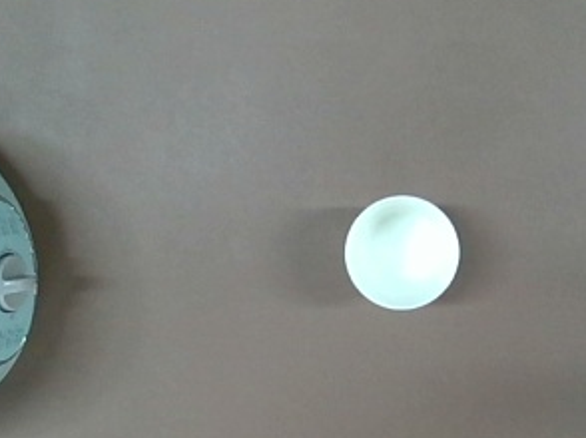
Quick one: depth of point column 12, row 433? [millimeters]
646mm.
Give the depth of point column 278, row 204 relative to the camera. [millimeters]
615mm.
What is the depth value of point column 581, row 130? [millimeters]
587mm.
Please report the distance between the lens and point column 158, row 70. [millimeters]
620mm.
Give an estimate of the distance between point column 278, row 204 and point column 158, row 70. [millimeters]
135mm.
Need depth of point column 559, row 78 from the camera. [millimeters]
588mm.
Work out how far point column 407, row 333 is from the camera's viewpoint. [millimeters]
607mm.
